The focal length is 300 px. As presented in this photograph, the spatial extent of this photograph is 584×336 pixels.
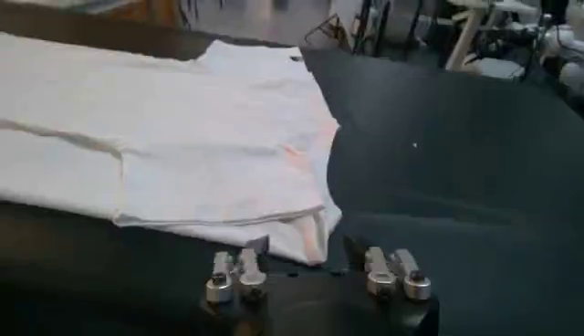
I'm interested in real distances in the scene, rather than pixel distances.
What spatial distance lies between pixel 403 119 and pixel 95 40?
1.947 ft

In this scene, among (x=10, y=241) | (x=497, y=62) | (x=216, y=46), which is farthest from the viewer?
(x=497, y=62)

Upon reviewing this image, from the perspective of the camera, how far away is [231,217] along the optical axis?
25.9 cm

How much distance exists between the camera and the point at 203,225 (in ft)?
0.833

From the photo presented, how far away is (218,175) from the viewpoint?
303mm

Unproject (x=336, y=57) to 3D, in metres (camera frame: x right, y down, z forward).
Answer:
(0.087, -0.236, 0.612)

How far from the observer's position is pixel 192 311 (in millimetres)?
205

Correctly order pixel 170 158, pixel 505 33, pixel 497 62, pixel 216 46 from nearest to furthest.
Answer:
pixel 170 158, pixel 216 46, pixel 505 33, pixel 497 62

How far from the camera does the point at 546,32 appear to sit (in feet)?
4.111

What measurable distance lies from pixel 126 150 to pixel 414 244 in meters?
0.304

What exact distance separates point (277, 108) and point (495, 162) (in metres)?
0.299

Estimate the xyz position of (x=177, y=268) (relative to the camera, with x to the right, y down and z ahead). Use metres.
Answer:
(-0.090, 0.075, 0.229)

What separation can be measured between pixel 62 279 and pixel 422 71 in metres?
0.636

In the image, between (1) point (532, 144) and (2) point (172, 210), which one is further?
(1) point (532, 144)

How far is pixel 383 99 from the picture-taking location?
1.600ft

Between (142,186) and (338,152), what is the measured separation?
0.220 metres

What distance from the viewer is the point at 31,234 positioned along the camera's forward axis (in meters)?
0.244

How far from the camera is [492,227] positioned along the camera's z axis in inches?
11.59

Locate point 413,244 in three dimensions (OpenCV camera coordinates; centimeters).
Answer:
(10.9, 6.6, 27.0)

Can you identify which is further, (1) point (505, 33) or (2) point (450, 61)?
(2) point (450, 61)

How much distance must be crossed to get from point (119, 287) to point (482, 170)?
0.402 metres

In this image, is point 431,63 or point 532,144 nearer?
point 532,144

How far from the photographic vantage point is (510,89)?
0.569m
